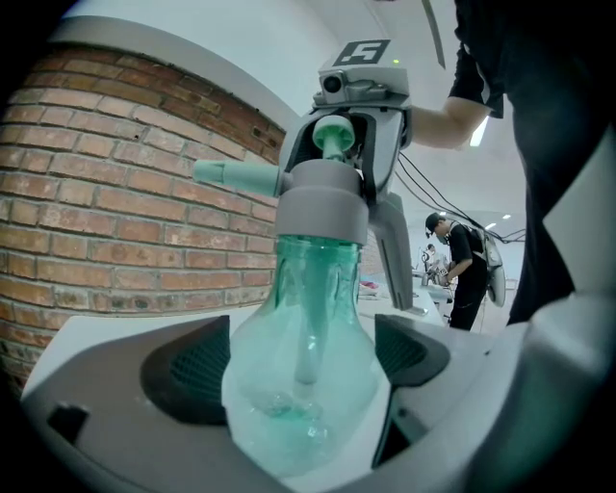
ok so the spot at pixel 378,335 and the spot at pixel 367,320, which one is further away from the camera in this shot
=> the spot at pixel 367,320
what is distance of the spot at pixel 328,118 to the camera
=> ~91 millimeters
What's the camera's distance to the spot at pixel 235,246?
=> ~420 millimeters
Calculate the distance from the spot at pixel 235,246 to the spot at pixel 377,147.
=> ~435 millimeters
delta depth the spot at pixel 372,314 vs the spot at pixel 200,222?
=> ~154 millimeters
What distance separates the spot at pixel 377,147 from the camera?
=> ~87 millimeters
